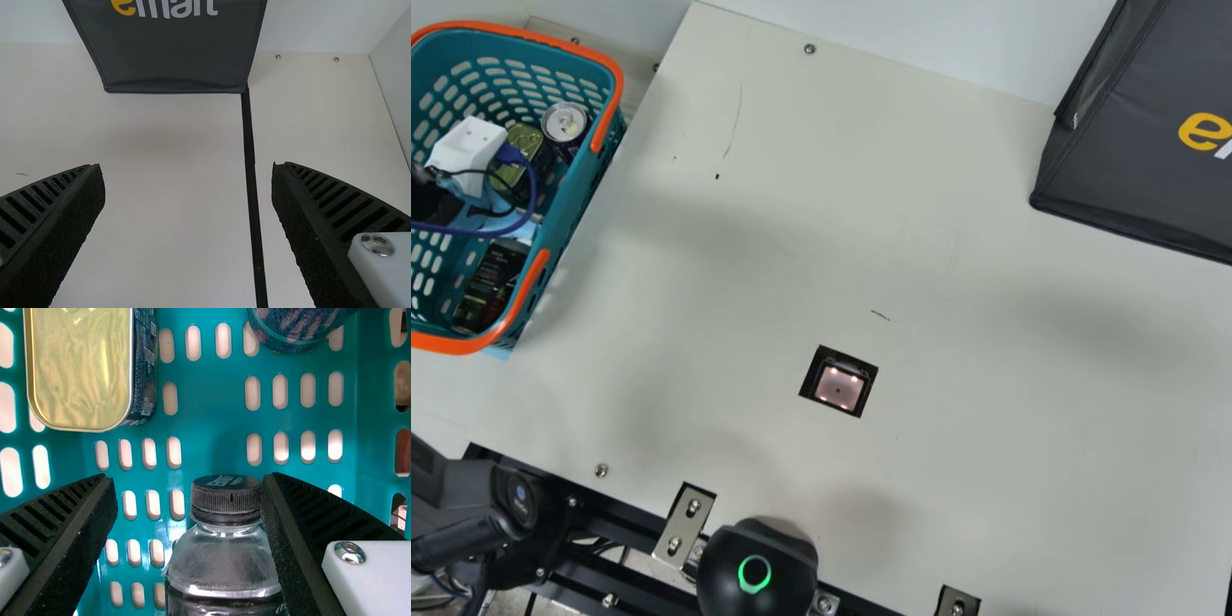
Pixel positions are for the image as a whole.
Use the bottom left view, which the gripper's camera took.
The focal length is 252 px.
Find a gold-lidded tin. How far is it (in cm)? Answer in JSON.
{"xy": [80, 366], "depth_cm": 12.6}
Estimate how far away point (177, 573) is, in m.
0.123
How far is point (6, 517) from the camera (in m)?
0.083
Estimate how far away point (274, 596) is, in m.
0.115
